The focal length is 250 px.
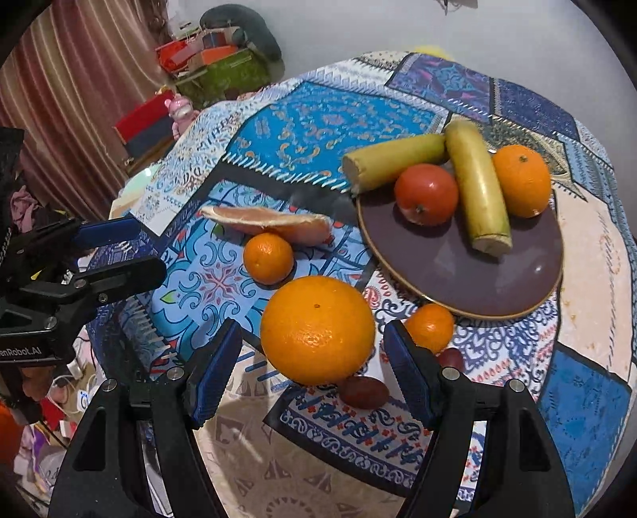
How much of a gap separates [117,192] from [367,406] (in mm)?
1782

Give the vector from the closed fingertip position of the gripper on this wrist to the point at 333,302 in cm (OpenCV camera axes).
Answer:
(1.0, -1.8, -1.2)

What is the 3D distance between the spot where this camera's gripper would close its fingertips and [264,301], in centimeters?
5.8

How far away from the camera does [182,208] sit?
265 mm

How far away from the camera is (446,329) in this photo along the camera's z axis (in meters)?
0.117

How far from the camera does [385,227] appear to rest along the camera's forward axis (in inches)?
7.24

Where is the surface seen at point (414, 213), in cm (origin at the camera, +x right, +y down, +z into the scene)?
(7.6, -3.7, 16.6)

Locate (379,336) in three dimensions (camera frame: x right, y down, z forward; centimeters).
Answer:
(4.4, 4.6, 14.7)

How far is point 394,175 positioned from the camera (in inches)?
6.92

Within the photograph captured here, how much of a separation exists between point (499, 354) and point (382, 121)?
0.293 m

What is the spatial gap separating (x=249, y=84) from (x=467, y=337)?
63.66 inches

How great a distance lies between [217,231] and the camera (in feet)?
0.695

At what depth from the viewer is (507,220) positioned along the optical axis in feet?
0.449

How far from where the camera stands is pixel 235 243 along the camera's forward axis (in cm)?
20.6

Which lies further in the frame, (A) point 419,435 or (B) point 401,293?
(B) point 401,293

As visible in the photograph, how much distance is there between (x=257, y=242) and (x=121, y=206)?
1.845 ft

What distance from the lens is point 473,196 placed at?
0.484 feet

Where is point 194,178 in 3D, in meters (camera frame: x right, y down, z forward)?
(-0.151, -0.111, 0.282)

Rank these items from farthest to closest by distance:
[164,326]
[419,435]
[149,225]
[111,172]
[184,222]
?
[111,172], [149,225], [184,222], [164,326], [419,435]

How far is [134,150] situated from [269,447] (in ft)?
3.470

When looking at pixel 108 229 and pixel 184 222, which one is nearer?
pixel 108 229

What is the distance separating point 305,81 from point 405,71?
0.661 feet

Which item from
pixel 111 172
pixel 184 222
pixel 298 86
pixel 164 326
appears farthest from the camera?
pixel 111 172

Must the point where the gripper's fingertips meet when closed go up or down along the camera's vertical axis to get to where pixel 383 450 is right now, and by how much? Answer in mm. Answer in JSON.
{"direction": "down", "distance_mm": 70}

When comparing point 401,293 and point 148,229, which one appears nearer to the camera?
point 401,293

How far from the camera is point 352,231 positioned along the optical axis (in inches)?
7.63

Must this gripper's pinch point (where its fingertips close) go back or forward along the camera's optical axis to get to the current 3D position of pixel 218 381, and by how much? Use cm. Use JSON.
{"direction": "back", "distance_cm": 4.9}
